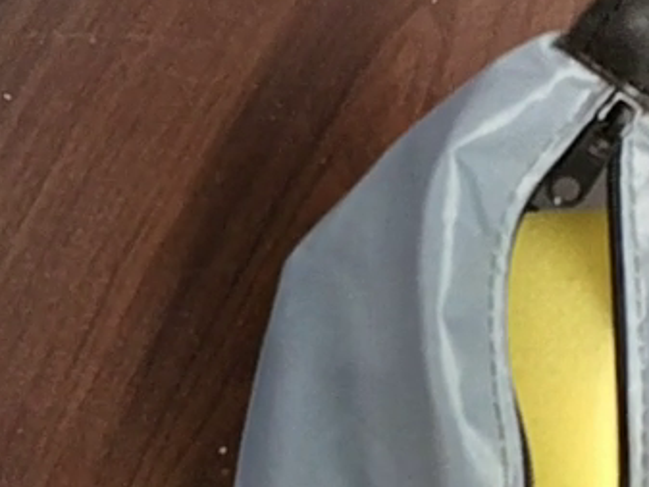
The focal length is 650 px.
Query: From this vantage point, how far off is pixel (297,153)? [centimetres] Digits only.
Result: 21.6
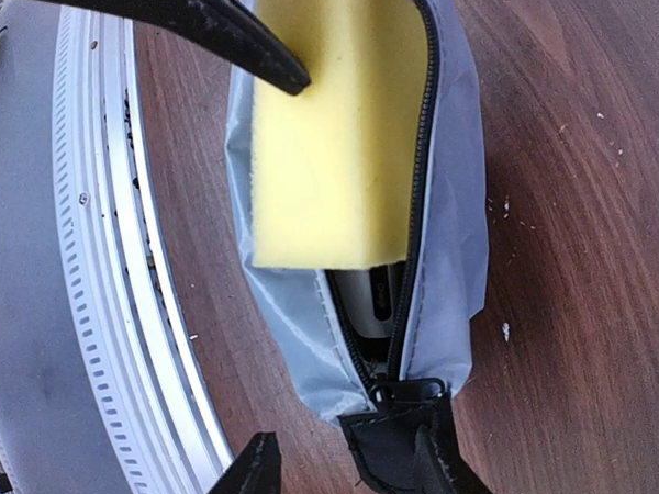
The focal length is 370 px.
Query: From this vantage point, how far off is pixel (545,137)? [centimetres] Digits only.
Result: 16.2
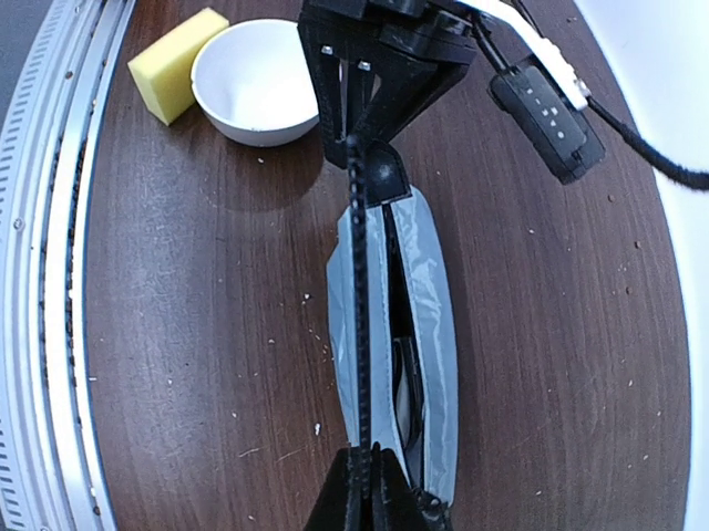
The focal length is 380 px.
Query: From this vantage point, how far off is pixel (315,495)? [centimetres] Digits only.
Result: 25.6
